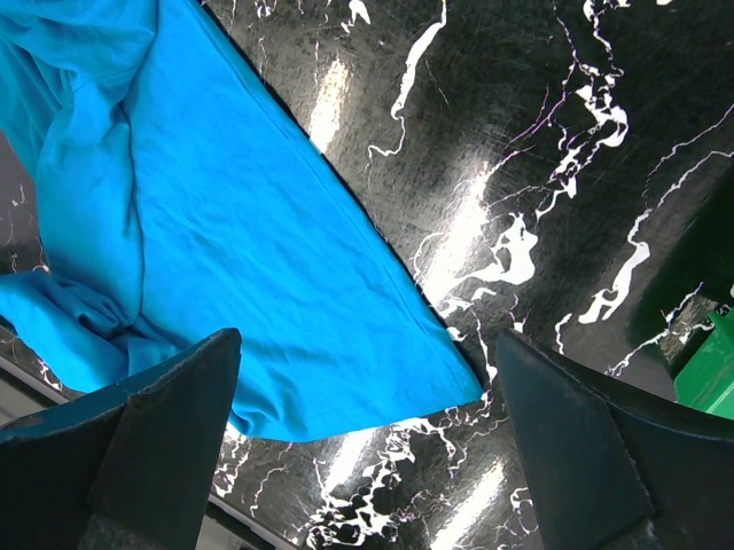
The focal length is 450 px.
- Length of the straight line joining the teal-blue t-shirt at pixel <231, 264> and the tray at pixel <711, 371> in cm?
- approximately 27.7 cm
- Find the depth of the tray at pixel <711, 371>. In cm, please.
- approximately 19.6 cm
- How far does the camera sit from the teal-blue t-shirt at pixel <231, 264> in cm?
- approximately 31.0 cm
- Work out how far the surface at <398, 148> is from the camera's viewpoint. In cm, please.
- approximately 24.1 cm
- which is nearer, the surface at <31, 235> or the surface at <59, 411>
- the surface at <59, 411>
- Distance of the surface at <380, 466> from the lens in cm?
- approximately 34.1 cm
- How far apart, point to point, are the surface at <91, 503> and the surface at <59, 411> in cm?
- approximately 2.1 cm
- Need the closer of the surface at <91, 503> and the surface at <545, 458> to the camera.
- the surface at <91, 503>
